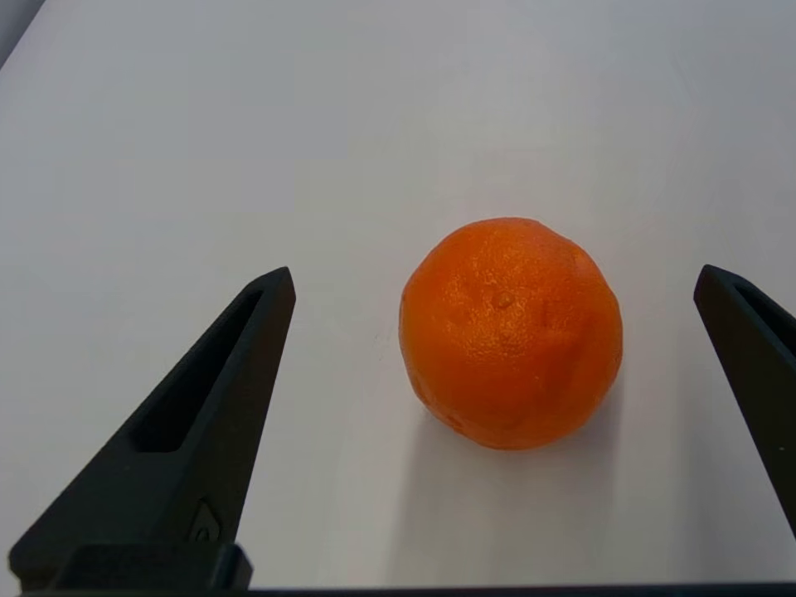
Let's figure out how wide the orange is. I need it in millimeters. About 70 mm, judging by the image.
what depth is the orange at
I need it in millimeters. About 148 mm.
